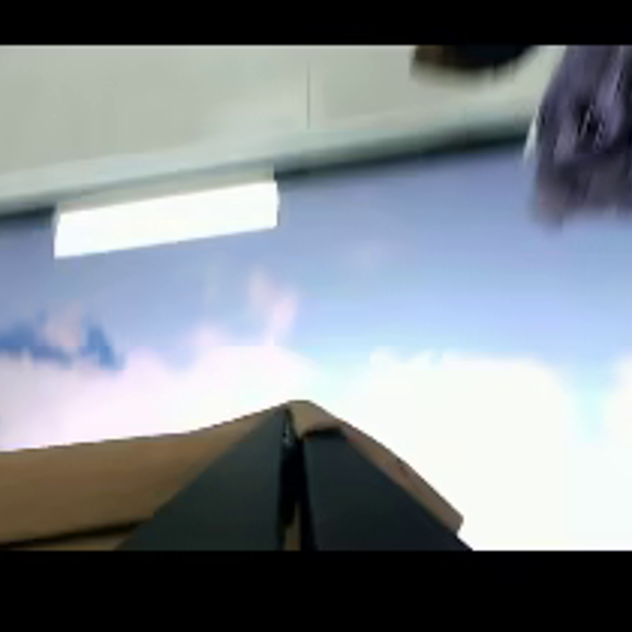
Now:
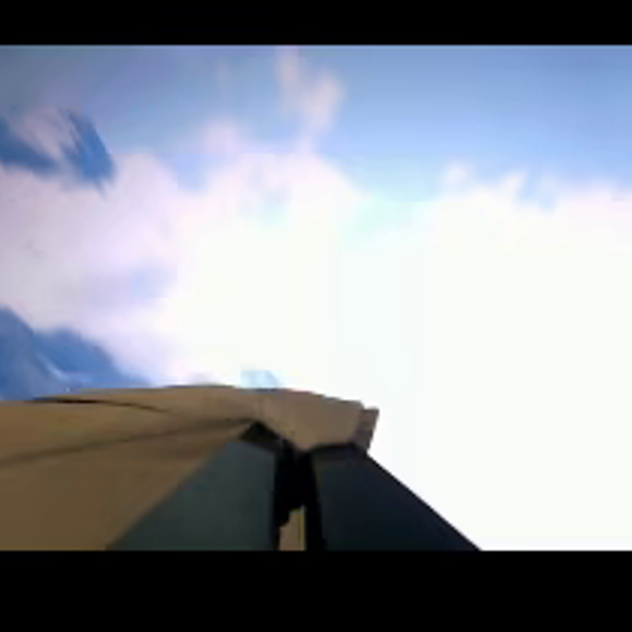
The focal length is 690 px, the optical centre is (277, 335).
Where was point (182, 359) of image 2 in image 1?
hidden
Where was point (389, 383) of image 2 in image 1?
hidden
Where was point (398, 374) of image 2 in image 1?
hidden
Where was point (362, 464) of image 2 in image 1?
on the gripper
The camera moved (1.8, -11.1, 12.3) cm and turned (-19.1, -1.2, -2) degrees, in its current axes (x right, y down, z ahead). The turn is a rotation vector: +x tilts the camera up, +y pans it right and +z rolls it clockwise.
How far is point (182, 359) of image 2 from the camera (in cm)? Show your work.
Same point in image 1: hidden, so can't triangulate
Depth ≈ 62.3 cm
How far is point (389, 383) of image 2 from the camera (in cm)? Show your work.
Same point in image 1: hidden, so can't triangulate
Depth ≈ 57.8 cm
